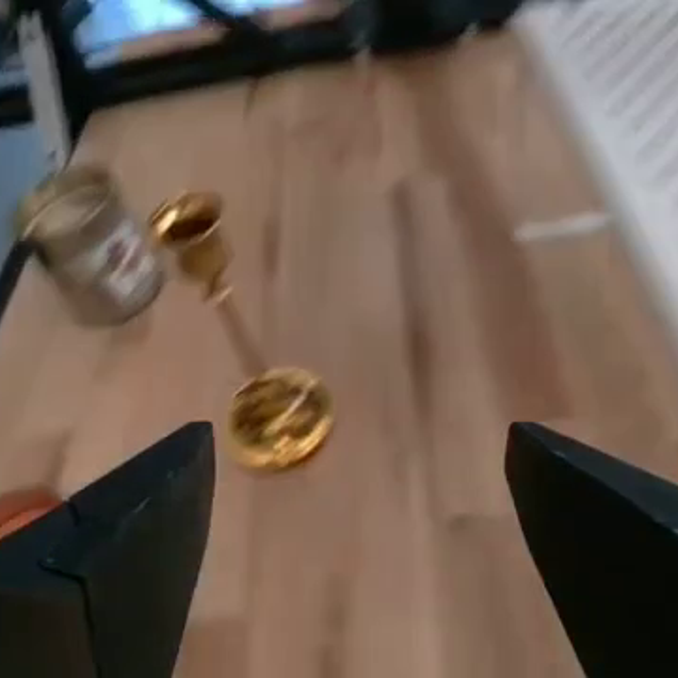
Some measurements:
Query: How much reach is still needed along the approach axis to get level with the gold holder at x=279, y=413, in inches? Answer in JSON.
Result: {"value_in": 9.0}
Query: Distance between end-effector fingertips and the jar at x=80, y=226, in inches? Answer in JSON.
Result: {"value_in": 13.4}
Query: Identify whether the gold holder is left or right of the gripper in the image. Answer in JSON.
Result: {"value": "left"}
